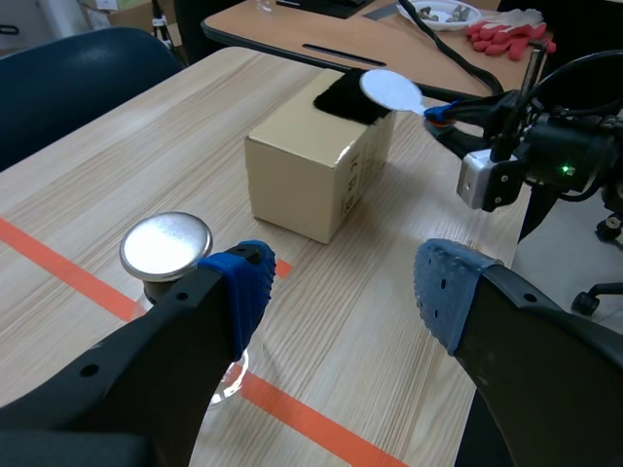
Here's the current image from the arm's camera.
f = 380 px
<question>Is the cap at [165, 244] farther from the camera than the spot at [113, 40], or is it the other way around? Reply in plain English.</question>
<answer>The spot at [113, 40], by depth.</answer>
<question>The spot at [375, 312] or the spot at [295, 402], which one's closer? Reply in plain English.</question>
<answer>Should be the spot at [295, 402].</answer>
<question>How far from the camera would you say the spot at [342, 141] is in millimetres? Reply in plain English.</question>
<answer>Close to 360 millimeters.</answer>
<question>Along the optical axis, what's the offset from the spot at [533, 443] to the spot at [14, 185] in millimetres? Reply in plain English.</question>
<answer>Estimated 371 millimeters.</answer>
<question>I'd like the distance from the camera to the spot at [383, 430]. Give it in millimetres. Reply in plain English.</question>
<answer>Looks like 291 millimeters.</answer>
<question>How distant is the spot at [342, 141] from the cap at [165, 244] in millimetres? Reply in plain English.</question>
<answer>Estimated: 209 millimeters.</answer>
<question>Can you measure the spot at [295, 402] to the spot at [375, 312] in millimetres? Reply in plain English.</question>
<answer>Roughly 109 millimeters in a straight line.</answer>
<question>dist the spot at [113, 40] to the spot at [533, 443] in millimetres? Reply in plain English.</question>
<answer>The distance is about 737 millimeters.</answer>
